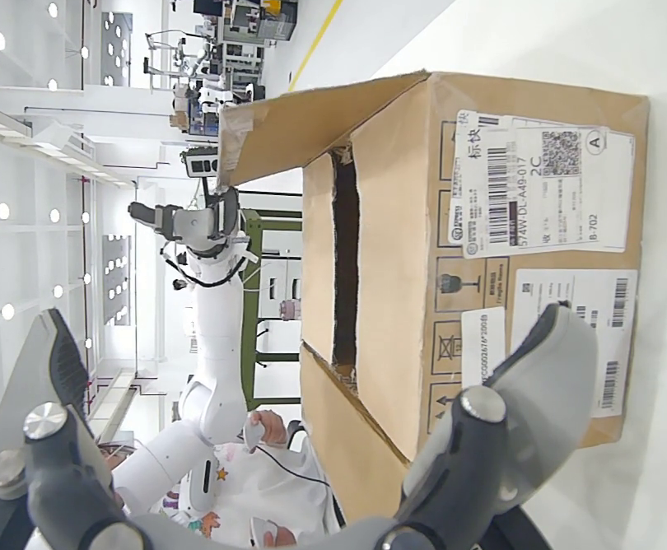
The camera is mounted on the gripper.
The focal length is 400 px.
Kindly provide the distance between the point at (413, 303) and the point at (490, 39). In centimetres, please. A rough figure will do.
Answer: approximately 32 cm
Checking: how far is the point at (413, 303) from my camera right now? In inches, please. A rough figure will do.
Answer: approximately 10 in
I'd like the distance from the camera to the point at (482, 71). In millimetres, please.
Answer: approximately 424 mm
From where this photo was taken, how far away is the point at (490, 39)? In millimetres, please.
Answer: approximately 410 mm
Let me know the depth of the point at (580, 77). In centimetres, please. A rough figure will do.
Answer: approximately 31 cm
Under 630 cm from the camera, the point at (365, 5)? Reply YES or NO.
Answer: YES
